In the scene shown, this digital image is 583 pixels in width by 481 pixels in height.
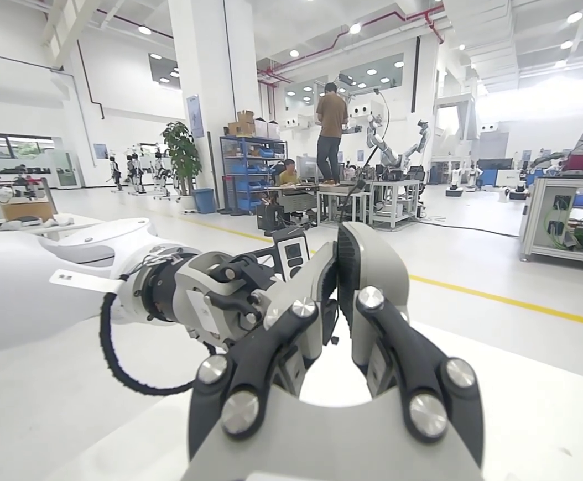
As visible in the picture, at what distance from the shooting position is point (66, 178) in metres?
7.003

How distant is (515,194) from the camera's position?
485.0 centimetres

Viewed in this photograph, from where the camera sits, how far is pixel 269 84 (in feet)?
23.939

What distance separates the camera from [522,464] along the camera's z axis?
0.856ft

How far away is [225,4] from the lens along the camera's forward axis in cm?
434.9

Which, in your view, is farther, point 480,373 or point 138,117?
point 138,117

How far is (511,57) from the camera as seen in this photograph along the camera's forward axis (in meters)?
4.680

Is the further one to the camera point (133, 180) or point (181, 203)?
point (133, 180)

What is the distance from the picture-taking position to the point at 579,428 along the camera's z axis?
0.919 feet

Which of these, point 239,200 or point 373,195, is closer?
point 373,195

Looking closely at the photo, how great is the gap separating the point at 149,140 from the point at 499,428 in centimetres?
863.8

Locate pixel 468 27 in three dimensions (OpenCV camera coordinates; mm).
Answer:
(3324, -4020, 4067)

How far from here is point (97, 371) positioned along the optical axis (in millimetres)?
1530

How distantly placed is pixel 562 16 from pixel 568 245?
17.549ft

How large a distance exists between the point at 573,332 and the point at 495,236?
229.5 cm

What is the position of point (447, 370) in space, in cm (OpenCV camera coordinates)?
(4.3, 3.5, 6.0)

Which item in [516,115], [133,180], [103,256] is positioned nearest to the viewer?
[103,256]

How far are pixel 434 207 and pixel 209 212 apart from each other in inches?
188.81

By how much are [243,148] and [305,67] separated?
3.934 metres

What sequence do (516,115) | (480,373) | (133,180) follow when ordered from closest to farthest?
1. (480,373)
2. (516,115)
3. (133,180)

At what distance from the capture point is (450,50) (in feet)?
17.347

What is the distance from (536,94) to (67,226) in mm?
8695

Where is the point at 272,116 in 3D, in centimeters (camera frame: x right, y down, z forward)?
(-46.5, -361.6, 734.6)
